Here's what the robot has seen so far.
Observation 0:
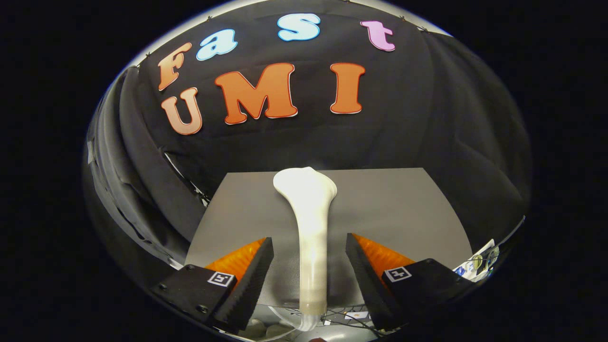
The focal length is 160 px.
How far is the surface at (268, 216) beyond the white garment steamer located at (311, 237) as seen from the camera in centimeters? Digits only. 7.1
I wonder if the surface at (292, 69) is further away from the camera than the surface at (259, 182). yes
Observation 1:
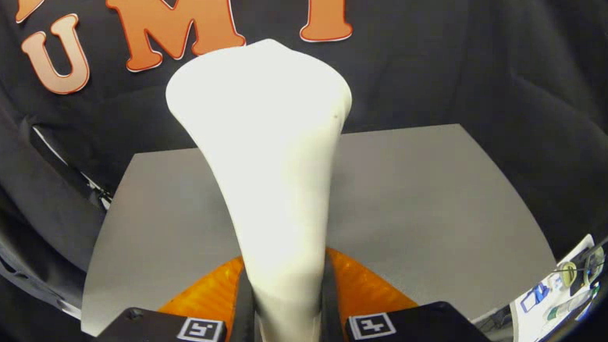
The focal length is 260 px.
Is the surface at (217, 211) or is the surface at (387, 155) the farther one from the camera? surface at (387, 155)
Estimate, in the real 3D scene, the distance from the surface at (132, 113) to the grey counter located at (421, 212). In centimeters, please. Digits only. 91.2
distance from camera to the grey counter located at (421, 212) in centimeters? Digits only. 27.0
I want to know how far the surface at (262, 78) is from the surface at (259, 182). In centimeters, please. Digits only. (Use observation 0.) 57.3
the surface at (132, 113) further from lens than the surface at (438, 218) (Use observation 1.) yes
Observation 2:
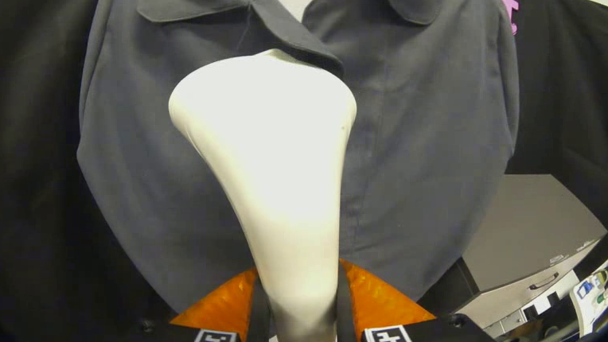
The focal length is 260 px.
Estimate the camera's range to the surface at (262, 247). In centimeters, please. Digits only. 10.8
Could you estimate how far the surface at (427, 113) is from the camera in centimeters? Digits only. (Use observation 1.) 99.0
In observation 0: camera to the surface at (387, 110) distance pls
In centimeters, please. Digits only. 71.0
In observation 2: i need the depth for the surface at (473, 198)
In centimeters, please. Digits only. 26.8
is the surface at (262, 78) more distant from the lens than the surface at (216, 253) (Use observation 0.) yes
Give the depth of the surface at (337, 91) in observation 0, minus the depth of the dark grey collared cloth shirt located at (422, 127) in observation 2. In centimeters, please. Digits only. 41.2
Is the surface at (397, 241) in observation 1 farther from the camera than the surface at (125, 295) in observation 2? no
